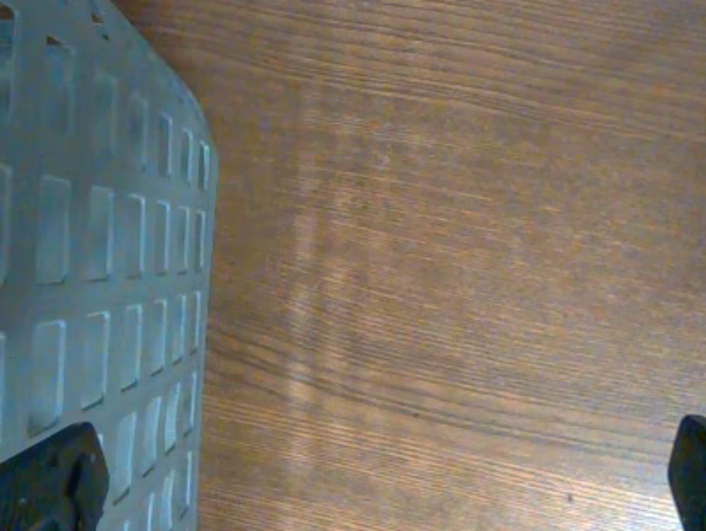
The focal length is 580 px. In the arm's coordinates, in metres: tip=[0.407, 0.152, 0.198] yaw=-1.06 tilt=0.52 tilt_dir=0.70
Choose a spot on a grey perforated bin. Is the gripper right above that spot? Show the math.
Grey perforated bin: pixel (22, 160)
Where the gripper would land: (432, 332)
Offset right in the image: about -0.087 m
Offset up in the image: about 0.056 m
Image right, in the arm's axes = (cos(yaw), sin(yaw)) = (cos(-1.06), sin(-1.06)) = (0.489, -0.872)
Image up, in the arm's axes = (-sin(yaw), cos(yaw)) = (0.872, 0.489)
Move = offset right * image right + offset up * image up = -0.087 * (0.489, -0.872) + 0.056 * (0.872, 0.489) = (0.006, 0.103) m
Goal = tip + move = (0.407, 0.152) + (0.006, 0.103) = (0.413, 0.255) m
Length of the move = sqrt(0.006^2 + 0.103^2) = 0.103 m
Lined up (within 0.02 m)? 0.103 >= 0.02, so no
